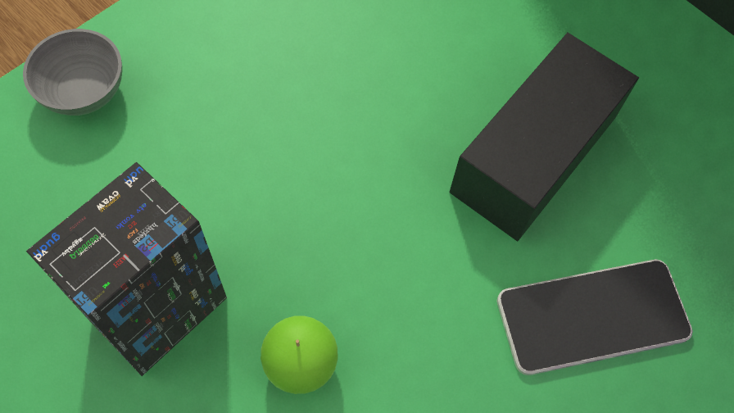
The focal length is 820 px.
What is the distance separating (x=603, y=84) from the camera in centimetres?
70.8

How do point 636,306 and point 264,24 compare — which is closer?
point 636,306

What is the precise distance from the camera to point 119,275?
525mm

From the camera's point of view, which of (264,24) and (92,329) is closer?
(92,329)

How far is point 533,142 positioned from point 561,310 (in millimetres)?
142

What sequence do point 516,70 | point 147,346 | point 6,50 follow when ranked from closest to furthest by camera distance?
point 147,346 → point 516,70 → point 6,50

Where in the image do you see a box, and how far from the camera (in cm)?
(133, 266), 52.8 cm

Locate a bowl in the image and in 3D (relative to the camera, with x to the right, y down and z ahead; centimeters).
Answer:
(74,71), at (-27.4, -12.6, 77.2)

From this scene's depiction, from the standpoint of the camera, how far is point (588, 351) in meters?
0.671

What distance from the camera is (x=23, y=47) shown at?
173.6cm

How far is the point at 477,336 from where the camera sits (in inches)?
26.83

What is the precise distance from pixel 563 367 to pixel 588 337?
3.4 cm

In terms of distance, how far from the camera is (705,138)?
770 millimetres

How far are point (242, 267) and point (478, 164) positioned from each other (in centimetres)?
21.6

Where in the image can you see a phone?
[593, 316]

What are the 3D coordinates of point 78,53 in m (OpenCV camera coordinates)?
(-0.270, -0.143, 0.769)

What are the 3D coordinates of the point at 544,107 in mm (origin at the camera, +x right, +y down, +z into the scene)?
(150, -83, 696)

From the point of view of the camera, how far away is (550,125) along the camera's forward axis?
0.689m

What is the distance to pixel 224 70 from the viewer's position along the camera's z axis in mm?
783

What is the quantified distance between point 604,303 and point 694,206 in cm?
13.4
